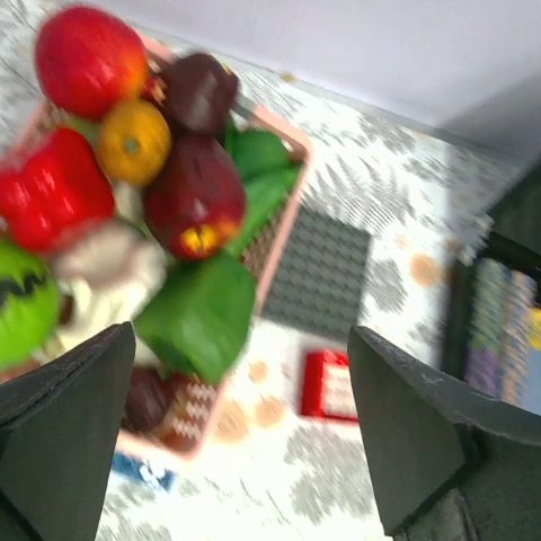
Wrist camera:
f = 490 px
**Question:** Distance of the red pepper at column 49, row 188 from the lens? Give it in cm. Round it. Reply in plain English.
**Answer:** The range from the camera to the red pepper at column 49, row 188 is 27 cm.

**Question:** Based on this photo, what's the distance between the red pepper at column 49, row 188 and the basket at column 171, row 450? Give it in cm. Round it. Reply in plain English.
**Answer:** The vector from the red pepper at column 49, row 188 to the basket at column 171, row 450 has a length of 19 cm.

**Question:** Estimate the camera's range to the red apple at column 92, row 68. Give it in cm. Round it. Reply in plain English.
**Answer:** The distance from the camera to the red apple at column 92, row 68 is 30 cm.

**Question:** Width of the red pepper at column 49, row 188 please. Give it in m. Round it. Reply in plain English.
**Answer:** The span of the red pepper at column 49, row 188 from edge to edge is 0.07 m.

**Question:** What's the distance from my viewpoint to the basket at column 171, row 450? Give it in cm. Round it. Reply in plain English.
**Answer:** The basket at column 171, row 450 sits 33 cm from the camera.

